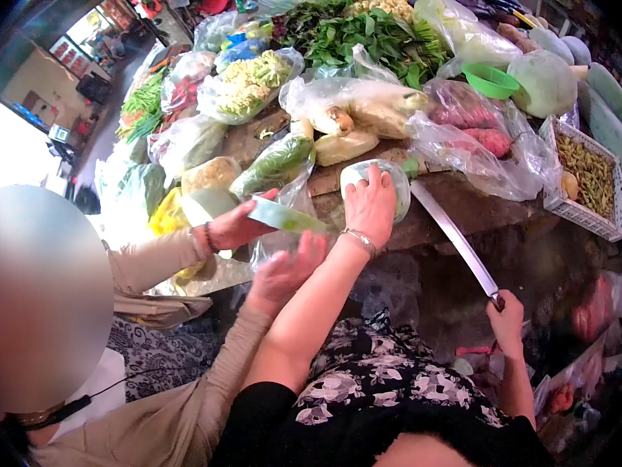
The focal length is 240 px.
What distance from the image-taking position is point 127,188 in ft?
2.233

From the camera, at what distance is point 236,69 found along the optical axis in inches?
27.82

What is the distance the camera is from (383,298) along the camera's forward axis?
3.642 ft

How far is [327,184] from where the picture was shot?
588 mm

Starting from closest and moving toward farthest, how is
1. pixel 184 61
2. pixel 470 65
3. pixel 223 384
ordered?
pixel 223 384
pixel 470 65
pixel 184 61

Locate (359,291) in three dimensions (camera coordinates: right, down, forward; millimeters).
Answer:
(244, 295, 1174)

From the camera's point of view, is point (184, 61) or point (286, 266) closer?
point (286, 266)

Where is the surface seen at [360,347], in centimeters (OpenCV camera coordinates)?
(9.2, 21.2, 40.3)

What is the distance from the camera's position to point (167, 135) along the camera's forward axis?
640 mm

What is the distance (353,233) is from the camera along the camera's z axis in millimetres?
330

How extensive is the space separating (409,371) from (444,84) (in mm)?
632

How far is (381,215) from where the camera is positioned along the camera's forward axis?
13.05 inches

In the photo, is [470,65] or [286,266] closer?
[286,266]

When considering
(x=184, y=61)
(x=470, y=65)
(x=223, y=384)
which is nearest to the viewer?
(x=223, y=384)

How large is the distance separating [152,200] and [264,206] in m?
0.602

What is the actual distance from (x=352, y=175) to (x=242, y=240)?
0.811 ft

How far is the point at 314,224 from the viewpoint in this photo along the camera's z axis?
0.371 metres

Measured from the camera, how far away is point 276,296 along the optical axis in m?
0.377

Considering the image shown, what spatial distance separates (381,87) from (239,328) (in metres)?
0.579

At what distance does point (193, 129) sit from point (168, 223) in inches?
13.08

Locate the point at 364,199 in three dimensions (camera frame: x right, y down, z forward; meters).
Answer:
(0.079, -0.051, 0.348)

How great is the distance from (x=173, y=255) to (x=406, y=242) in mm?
485

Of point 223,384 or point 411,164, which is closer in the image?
point 223,384
